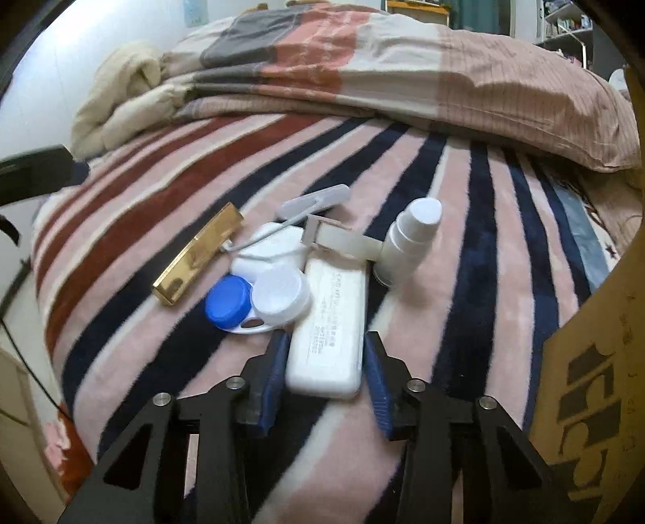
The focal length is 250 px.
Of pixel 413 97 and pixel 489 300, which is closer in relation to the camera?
pixel 489 300

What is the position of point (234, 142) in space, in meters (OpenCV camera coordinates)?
(-0.125, -0.188, 0.302)

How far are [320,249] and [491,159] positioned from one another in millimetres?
342

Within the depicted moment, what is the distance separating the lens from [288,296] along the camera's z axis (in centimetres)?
11.3

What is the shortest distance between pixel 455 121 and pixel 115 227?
1.551ft

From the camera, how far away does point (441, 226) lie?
0.596 ft

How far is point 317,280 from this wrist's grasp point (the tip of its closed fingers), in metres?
0.03

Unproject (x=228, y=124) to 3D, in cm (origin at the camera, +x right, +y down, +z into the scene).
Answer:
(-16.9, -27.3, 36.8)

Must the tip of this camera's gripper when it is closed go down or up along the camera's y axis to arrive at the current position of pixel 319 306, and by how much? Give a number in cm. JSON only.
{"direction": "up", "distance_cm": 2.1}

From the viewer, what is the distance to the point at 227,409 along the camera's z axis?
65 mm

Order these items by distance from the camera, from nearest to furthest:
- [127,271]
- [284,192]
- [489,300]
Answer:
[489,300]
[127,271]
[284,192]

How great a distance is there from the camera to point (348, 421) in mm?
99

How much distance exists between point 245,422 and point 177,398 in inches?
2.73

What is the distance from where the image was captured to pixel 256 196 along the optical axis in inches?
8.28

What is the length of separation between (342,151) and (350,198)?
4.25 inches

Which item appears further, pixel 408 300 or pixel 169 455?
pixel 408 300

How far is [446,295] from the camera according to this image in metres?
0.14

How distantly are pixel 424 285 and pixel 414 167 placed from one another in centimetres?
16.8

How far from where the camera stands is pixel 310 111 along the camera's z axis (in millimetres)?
379

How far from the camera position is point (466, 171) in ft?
0.82

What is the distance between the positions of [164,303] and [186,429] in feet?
0.34

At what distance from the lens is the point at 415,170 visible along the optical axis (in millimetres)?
242

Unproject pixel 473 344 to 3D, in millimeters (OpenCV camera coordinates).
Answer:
(86, 39, 118)

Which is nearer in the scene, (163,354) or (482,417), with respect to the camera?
(482,417)

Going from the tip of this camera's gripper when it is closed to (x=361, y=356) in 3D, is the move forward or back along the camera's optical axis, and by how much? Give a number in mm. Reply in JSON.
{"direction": "back", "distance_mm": 19}

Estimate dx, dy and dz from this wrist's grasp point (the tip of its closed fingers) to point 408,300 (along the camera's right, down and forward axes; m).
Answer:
(0.050, -0.021, 0.011)

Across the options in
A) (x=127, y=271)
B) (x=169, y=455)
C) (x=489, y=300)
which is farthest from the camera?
(x=127, y=271)
